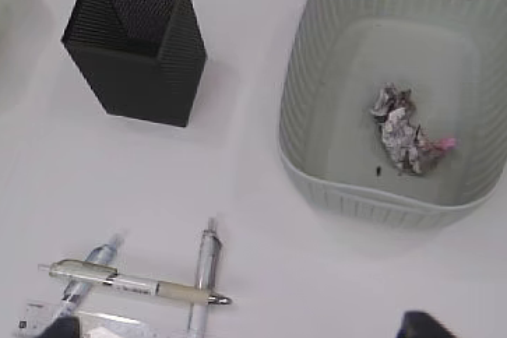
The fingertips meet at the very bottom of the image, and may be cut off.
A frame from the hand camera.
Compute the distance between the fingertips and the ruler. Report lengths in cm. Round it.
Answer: Right now, the ruler is 41 cm from the gripper tips.
